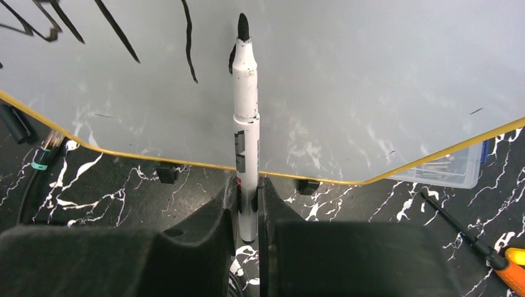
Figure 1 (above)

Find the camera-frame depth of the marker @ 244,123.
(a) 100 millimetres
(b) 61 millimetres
(a)
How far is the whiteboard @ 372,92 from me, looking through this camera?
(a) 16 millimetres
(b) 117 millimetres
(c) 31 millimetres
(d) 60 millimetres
(b)
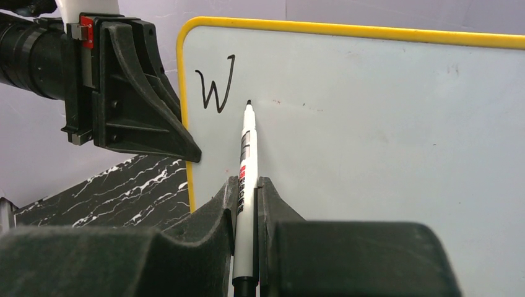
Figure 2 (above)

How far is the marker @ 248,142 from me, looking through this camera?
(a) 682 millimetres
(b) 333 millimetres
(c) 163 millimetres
(c)
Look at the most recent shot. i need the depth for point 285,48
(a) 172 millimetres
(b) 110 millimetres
(a)
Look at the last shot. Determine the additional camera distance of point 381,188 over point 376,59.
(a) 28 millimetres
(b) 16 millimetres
(a)
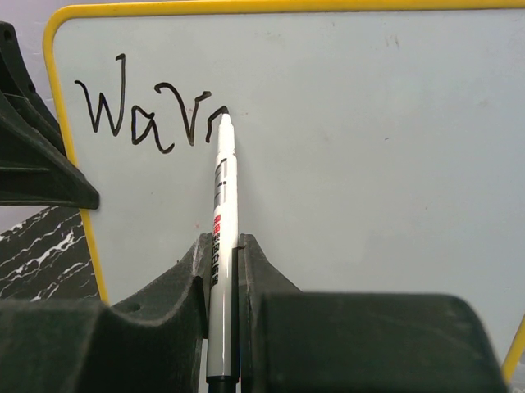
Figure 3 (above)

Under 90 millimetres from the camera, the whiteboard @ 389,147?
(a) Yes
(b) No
(b)
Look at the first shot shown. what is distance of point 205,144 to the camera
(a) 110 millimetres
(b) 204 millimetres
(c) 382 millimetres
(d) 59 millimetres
(b)
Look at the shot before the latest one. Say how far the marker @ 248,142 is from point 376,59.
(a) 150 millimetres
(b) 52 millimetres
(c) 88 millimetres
(c)
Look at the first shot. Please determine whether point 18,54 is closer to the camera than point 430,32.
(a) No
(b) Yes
(a)
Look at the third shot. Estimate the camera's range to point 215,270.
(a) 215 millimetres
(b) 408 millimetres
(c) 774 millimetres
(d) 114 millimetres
(d)
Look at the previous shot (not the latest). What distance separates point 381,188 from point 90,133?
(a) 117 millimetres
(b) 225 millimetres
(b)
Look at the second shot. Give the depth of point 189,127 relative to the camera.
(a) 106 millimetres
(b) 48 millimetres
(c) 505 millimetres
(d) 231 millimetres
(d)
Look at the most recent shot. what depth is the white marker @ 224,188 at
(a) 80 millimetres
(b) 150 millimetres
(b)
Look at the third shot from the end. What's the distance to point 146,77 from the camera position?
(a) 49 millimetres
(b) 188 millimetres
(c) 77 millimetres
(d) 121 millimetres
(d)
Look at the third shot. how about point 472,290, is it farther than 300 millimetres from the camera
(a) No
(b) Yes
(a)
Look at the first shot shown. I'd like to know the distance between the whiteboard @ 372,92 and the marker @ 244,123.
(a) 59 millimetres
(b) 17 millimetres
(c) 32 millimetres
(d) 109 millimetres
(a)
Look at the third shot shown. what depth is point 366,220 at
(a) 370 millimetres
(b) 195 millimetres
(b)
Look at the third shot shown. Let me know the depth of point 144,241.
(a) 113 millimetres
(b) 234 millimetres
(b)
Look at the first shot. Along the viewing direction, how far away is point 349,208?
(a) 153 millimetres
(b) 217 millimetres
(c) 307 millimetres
(c)
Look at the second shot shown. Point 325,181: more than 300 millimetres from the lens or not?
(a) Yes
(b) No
(b)
